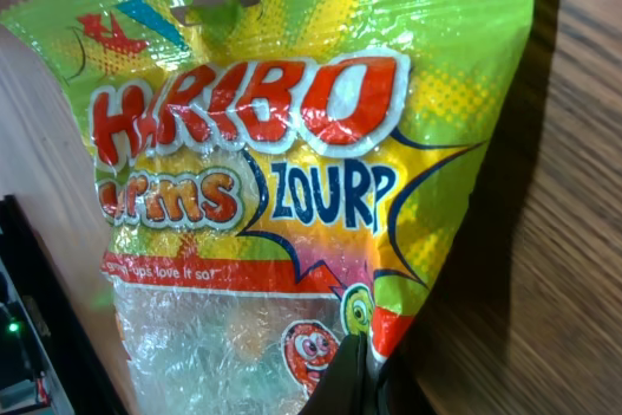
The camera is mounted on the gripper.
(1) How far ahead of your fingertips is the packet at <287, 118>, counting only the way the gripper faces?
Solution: Approx. 1.9 cm.
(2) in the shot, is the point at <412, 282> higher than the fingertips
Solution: Yes.
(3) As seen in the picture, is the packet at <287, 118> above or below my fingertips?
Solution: The packet at <287, 118> appears above the fingertips in the picture.
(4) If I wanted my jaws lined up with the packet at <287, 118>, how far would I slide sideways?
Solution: Roughly 1.9 cm to the left.
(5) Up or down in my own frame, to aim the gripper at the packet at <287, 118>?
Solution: Go up.
